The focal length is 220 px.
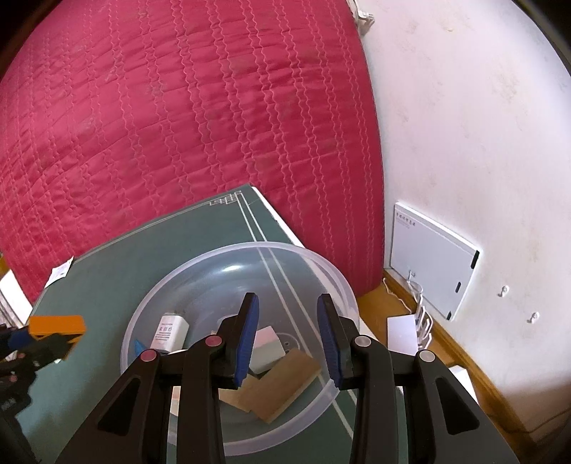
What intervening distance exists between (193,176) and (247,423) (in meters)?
0.59

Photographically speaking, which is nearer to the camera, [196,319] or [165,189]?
[196,319]

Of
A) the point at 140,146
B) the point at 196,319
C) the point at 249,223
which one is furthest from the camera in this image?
the point at 140,146

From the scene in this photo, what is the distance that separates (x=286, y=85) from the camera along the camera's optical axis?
522 mm

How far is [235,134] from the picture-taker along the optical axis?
0.55 meters

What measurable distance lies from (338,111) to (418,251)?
579 mm

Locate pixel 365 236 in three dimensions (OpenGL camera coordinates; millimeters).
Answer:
(328, 20, -869)

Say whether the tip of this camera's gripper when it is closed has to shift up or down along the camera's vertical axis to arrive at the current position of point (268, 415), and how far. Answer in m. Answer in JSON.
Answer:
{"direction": "down", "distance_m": 0.078}

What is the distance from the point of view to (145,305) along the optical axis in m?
0.20

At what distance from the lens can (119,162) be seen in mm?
461

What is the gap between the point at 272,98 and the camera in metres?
0.53

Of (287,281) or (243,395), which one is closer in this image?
(243,395)

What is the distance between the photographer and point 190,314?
0.22 m

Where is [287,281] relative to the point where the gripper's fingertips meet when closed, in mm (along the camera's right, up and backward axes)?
(0, -7, -114)

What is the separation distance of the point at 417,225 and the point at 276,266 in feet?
2.19

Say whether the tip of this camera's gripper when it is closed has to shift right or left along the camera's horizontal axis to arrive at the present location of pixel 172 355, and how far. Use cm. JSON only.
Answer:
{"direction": "left", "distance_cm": 4.7}

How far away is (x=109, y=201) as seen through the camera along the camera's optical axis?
1.609ft

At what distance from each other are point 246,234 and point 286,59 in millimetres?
537

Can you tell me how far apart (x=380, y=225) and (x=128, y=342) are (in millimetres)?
928

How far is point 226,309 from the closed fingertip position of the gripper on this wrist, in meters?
0.12

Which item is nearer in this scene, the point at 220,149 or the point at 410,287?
the point at 220,149

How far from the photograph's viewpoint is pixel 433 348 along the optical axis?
0.68 m

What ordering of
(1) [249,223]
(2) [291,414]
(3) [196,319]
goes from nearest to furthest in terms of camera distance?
1. (2) [291,414]
2. (3) [196,319]
3. (1) [249,223]

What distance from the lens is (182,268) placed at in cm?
24.5

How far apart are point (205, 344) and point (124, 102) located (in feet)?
2.19

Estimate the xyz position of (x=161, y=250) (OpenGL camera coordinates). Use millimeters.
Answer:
(-241, -16, -378)

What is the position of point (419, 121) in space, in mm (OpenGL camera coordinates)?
(410, 372, -513)
